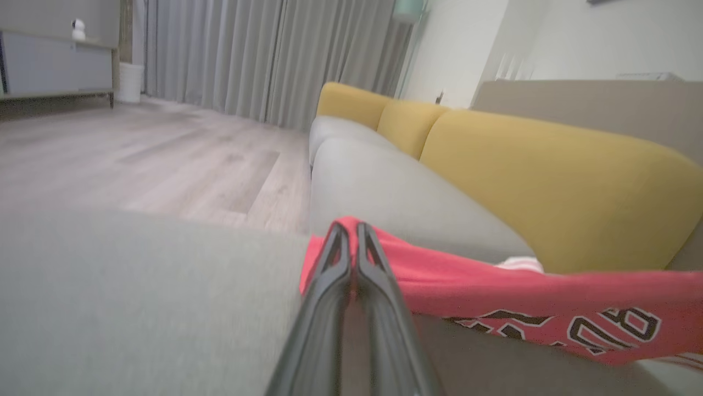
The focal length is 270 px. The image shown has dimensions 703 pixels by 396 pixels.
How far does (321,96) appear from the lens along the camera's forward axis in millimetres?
2657

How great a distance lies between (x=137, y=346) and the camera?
7.35 inches

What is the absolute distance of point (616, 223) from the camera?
603 millimetres

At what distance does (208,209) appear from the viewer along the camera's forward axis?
112.4 cm

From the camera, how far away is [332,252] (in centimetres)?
9.1

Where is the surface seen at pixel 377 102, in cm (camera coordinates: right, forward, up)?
(25.2, 262.6, 105.8)

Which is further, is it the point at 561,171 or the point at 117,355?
the point at 561,171

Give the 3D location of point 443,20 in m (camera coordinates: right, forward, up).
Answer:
(0.838, 2.392, 1.722)

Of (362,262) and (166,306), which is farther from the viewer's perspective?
(166,306)

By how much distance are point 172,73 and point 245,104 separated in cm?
84.4

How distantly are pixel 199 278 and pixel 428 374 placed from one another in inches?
10.62

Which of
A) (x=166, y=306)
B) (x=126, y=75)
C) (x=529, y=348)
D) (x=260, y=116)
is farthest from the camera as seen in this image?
(x=260, y=116)

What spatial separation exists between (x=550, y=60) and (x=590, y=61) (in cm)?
27.5

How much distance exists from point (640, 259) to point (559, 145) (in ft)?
1.160

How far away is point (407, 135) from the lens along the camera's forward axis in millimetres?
1849

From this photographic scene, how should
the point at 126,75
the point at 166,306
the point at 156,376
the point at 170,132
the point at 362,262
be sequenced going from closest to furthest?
1. the point at 362,262
2. the point at 156,376
3. the point at 166,306
4. the point at 170,132
5. the point at 126,75

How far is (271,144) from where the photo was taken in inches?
95.78

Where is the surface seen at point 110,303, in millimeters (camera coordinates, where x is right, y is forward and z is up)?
(-198, 213, -77)

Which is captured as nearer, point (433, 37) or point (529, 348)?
point (529, 348)

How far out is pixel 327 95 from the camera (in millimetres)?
2614

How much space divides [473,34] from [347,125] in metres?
1.089

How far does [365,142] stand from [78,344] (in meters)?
1.408

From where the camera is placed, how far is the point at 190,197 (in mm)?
1177
